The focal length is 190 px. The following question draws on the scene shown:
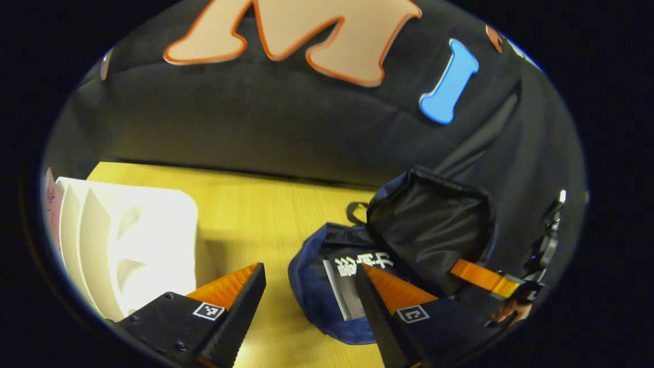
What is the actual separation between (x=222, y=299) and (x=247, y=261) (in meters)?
0.268

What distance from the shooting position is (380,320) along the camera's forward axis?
0.070m

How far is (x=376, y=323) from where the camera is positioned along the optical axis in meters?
0.074

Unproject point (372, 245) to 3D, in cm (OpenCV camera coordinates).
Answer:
(9.6, 14.3, 35.3)

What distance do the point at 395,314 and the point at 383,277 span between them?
0.050m

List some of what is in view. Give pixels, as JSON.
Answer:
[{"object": "schoolbag", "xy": [314, 281]}, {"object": "white bookshelf", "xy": [131, 246]}, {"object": "book", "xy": [348, 281]}, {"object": "yellow table", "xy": [269, 212]}]

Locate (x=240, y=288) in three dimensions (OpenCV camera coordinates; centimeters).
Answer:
(-5.5, 7.7, 9.0)

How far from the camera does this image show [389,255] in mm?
332

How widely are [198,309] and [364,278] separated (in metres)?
0.116

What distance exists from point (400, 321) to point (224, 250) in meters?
0.339

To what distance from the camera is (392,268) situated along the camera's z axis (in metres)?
0.311

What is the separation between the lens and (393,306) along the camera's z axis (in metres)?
0.076

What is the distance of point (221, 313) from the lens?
0.055m

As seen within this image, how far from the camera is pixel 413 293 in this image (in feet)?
0.285

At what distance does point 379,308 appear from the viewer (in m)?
0.077
